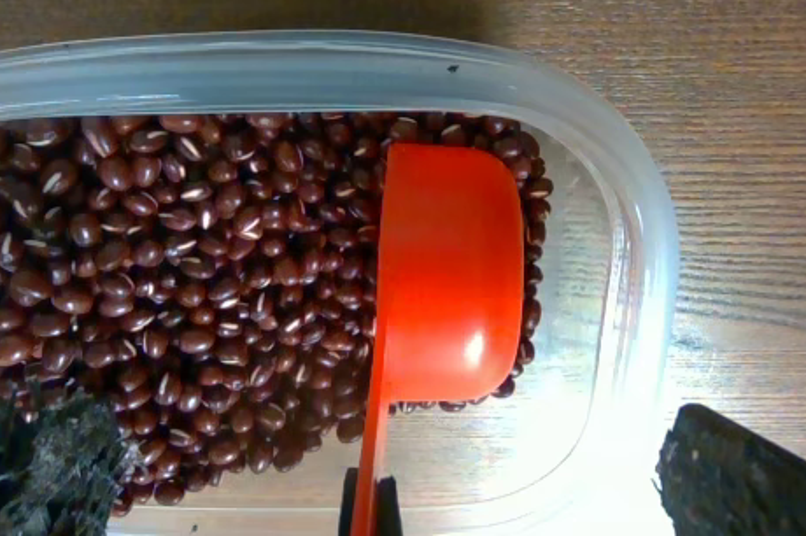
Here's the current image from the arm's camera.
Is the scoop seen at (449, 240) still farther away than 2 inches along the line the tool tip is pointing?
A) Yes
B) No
B
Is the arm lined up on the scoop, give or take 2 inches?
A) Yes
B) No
A
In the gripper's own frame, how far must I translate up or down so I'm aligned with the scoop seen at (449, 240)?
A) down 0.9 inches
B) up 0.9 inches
B
